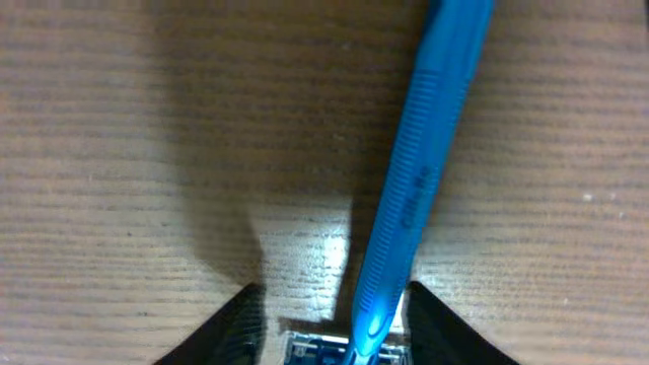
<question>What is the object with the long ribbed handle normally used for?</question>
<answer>It looks like a razor, which is normally used for shaving hair.</answer>
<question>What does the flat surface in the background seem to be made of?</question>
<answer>Wood, or a wood-look material</answer>
<question>the depth at the blue razor at <416, 183>?</question>
<answer>approx. 71 mm</answer>
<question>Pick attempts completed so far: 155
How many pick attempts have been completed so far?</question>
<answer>155 pick attempts</answer>
<question>The surface at <453, 103> and the surface at <170, 191>: distance?</question>
<answer>approx. 72 mm</answer>
<question>Calculate the distance from the surface at <98, 26> to the blue razor at <416, 183>.</question>
<answer>approx. 77 mm</answer>
<question>How far back from the lens is the surface at <364, 279>?</question>
<answer>approx. 81 mm</answer>
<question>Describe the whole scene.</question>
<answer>A long blue handle with ribbed edges lies over a brown surface with a streaky grain. Two dark gripper fingertips show at the bottom, on either side of a dark, shiny-edged piece at the handle's end. The view is close up and somewhat blurry, with a soft shadow on the left.</answer>
